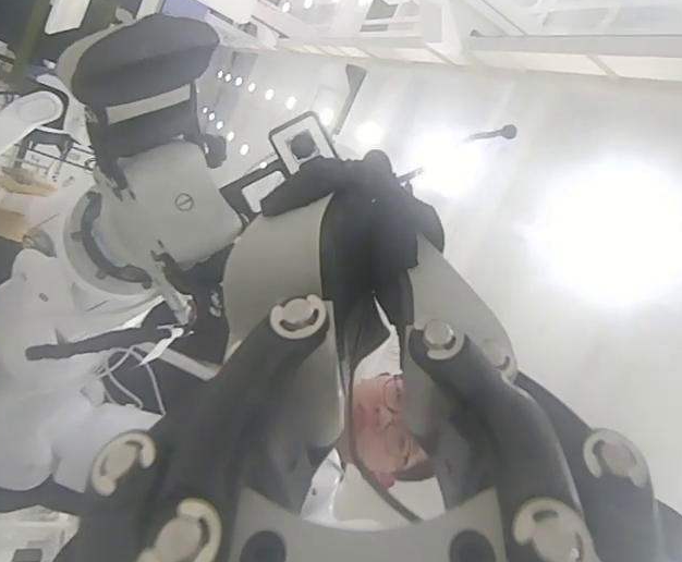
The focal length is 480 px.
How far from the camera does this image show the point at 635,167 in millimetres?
4616

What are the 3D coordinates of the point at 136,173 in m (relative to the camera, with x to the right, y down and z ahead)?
(-0.094, -0.053, 0.230)

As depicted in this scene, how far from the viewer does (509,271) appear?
5.859 metres

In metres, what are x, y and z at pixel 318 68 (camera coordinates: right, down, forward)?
(-0.299, -3.187, 6.785)

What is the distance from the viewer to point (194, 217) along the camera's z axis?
23.7 cm

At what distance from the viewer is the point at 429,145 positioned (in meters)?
6.801

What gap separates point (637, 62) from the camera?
4240 mm

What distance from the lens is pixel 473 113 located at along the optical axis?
634.3 cm

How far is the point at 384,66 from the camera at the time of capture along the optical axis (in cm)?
685.0

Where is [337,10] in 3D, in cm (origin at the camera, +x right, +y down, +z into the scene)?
(-3.1, -386.6, 637.1)

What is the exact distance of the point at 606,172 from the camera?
486.5 centimetres

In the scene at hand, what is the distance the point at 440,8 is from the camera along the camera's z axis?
228.52 inches
